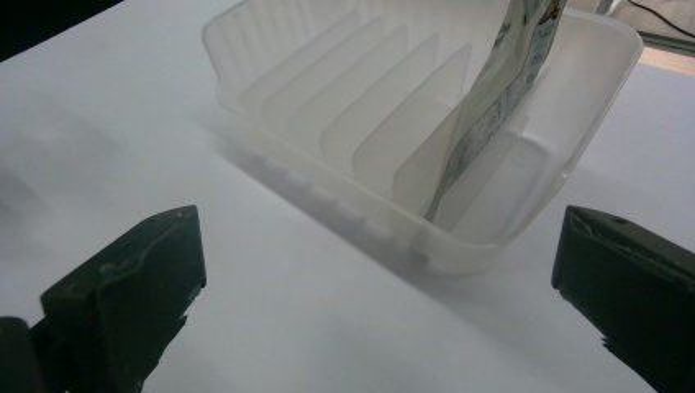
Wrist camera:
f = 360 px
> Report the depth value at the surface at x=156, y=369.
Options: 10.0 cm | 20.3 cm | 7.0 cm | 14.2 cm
20.3 cm
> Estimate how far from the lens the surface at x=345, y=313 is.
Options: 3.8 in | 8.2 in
8.2 in
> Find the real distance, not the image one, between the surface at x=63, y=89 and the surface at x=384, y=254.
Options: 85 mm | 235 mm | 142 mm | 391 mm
391 mm
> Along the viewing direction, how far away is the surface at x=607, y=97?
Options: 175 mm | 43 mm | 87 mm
175 mm
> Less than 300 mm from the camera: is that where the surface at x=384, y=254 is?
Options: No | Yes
Yes
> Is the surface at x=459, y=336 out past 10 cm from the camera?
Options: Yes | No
Yes
